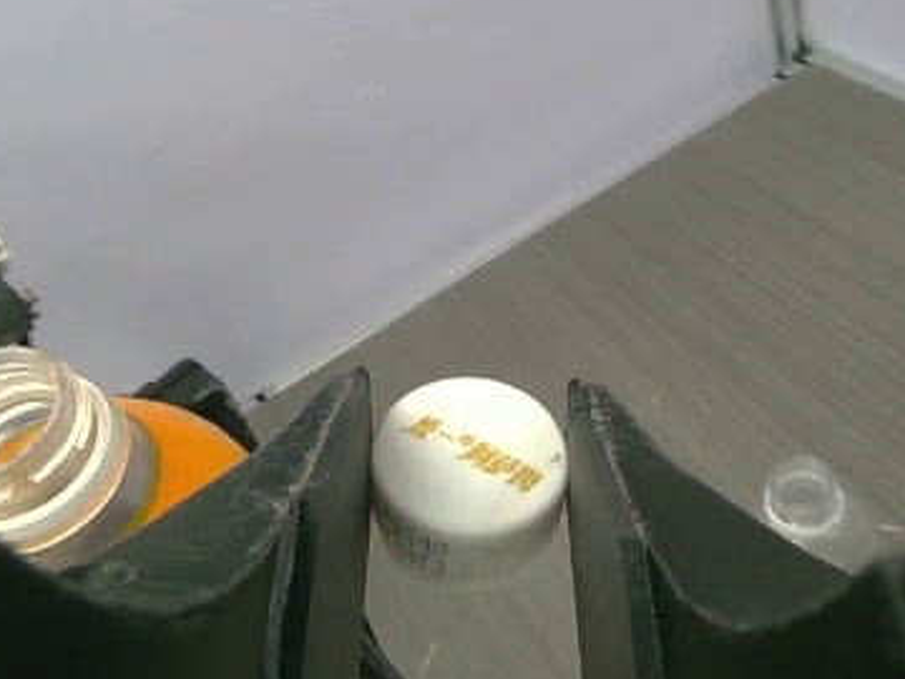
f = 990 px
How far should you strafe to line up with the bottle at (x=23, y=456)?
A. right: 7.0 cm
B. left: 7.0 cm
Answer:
B. left: 7.0 cm
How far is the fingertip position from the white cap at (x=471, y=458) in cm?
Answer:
1.3 cm
